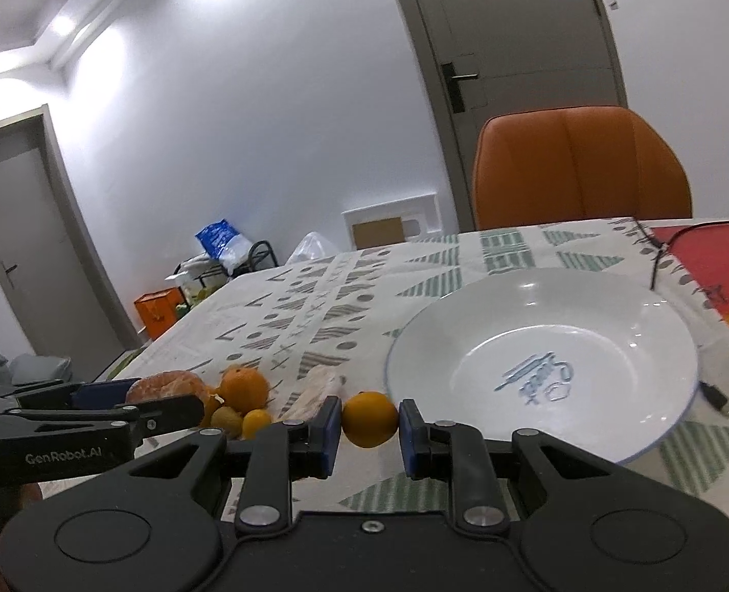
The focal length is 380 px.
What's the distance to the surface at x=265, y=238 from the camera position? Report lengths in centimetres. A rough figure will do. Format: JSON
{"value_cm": 204}
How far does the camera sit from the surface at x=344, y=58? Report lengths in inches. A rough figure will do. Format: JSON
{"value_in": 59}
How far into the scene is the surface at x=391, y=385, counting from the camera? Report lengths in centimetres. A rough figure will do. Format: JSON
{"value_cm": 23}
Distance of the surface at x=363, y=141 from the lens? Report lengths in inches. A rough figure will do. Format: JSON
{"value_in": 66}
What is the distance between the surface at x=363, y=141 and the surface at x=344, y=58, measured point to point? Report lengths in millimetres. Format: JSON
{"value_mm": 416}
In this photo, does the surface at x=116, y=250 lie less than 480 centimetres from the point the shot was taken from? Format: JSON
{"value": true}
